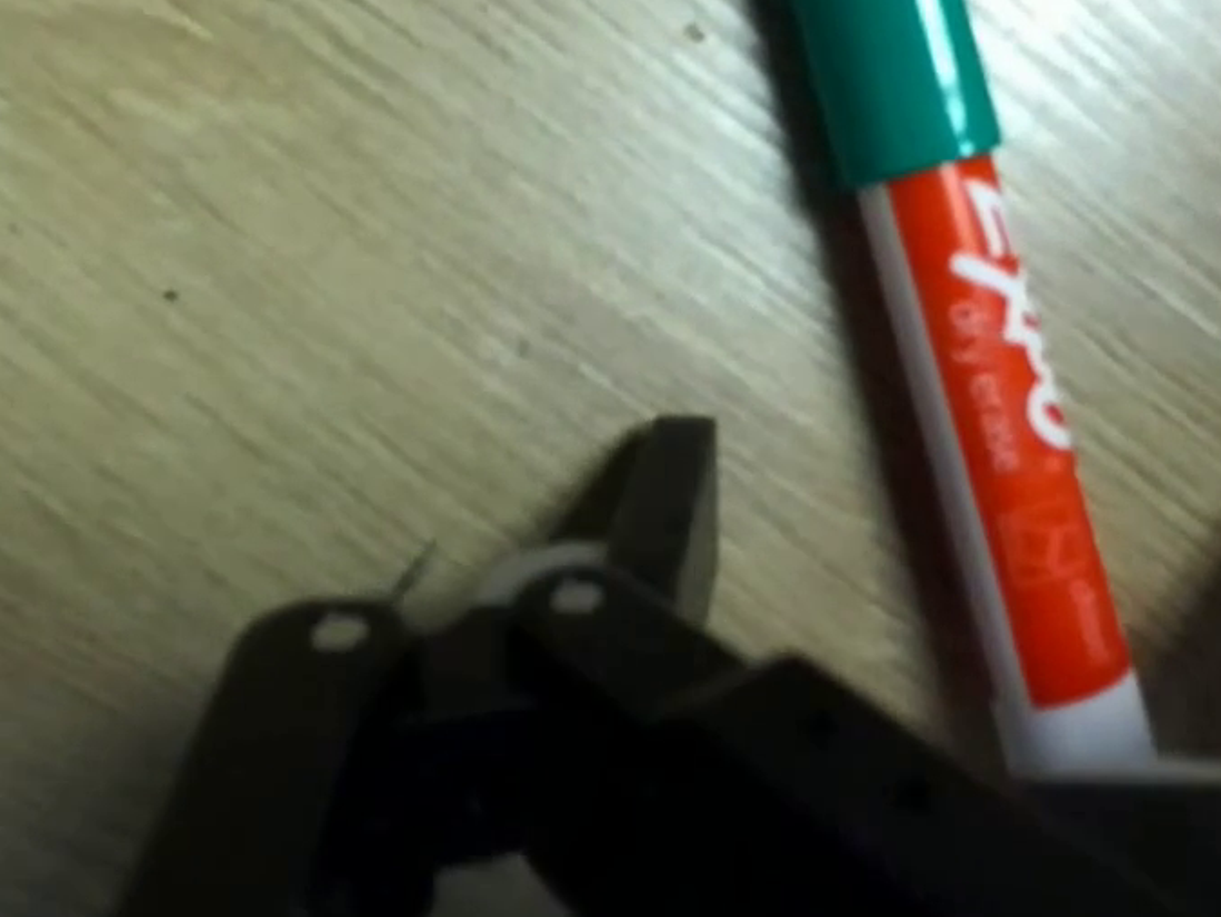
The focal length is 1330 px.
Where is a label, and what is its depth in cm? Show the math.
Location: (977, 308)
Opposite edges: (938, 170), (1086, 697)
Size in pixels = √((1086 - 938)² + (697 - 170)²) = 547 px
True size ≈ 6.5 cm
Depth = focal length × true size / size in pixels = 1330 × 6.5 / 547 = 15.8 cm
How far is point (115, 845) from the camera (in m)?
0.151
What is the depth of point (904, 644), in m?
0.170
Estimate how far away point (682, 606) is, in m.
0.128
